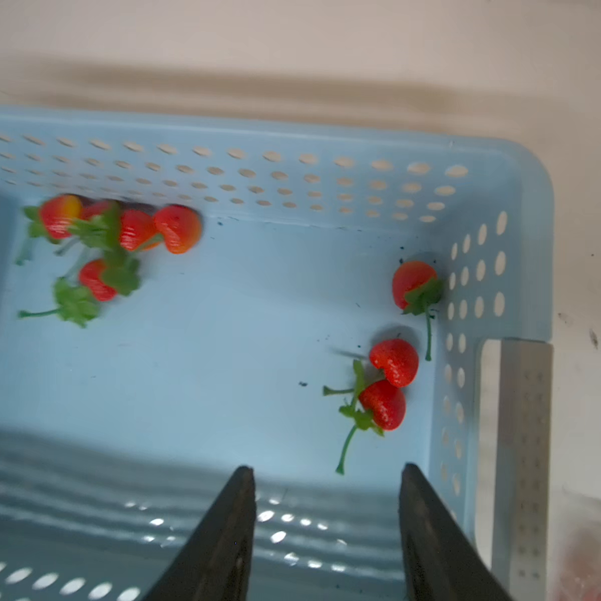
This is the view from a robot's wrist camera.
1. Which direction, left or right, aligns the end effector with the glossy red strawberry located at [394, 357]?
right
2. Forward gap along the gripper's pointing direction between gripper tips and the glossy red strawberry located at [394, 357]? Roughly is fine. Spell it out.
nine centimetres
